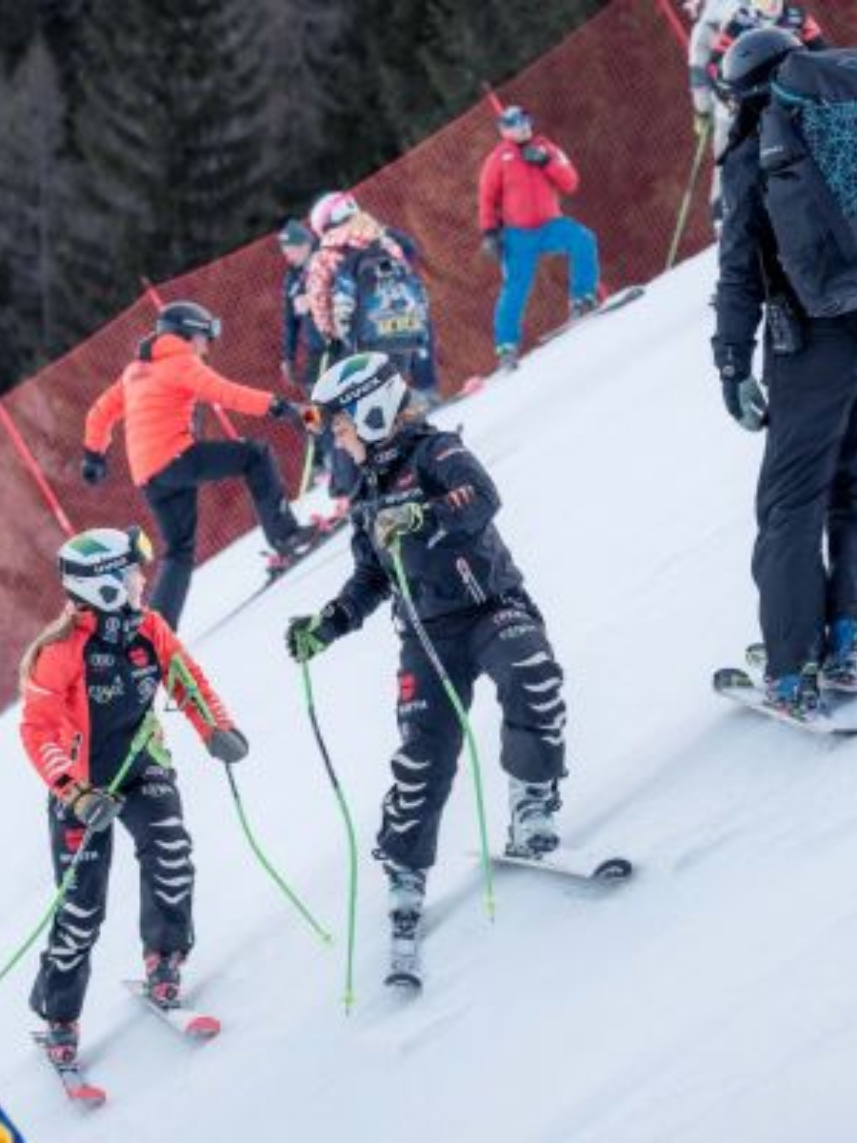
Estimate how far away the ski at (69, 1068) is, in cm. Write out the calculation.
Opposite edges: (49, 1028), (97, 1106)
Physical size ≈ 31.9 cm
Size in the image = √((97 - 49)² + (1106 - 1028)²) = 92 px
Focal length ≈ 3820 px
Depth = focal length × physical size / size in the image = 3820 × 31.9 / 92 = 1324.5 cm
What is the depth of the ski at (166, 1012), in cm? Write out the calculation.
Opposite edges: (123, 984), (219, 1032)
Physical size ≈ 36.9 cm
Size in the image = √((219 - 123)² + (1032 - 984)²) = 107 px
Depth = focal length × physical size / size in the image = 3820 × 36.9 / 107 = 1317.4 cm
